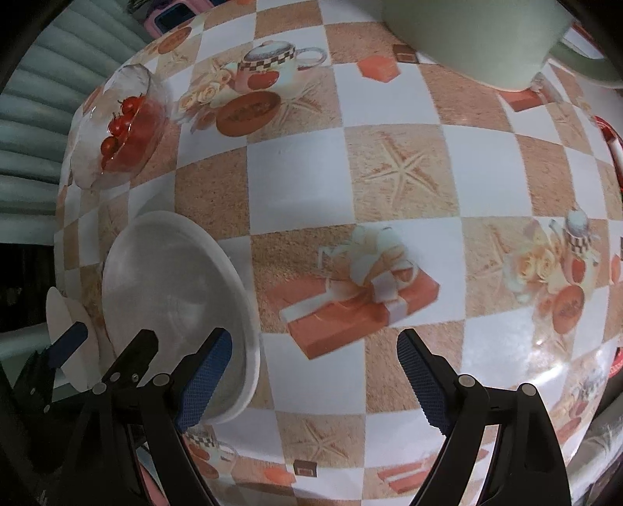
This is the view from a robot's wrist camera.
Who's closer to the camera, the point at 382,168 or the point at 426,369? The point at 426,369.
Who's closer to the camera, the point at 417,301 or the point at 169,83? The point at 417,301.
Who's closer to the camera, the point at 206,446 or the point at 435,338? The point at 435,338.
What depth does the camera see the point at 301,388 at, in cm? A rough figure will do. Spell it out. Fifteen centimetres.
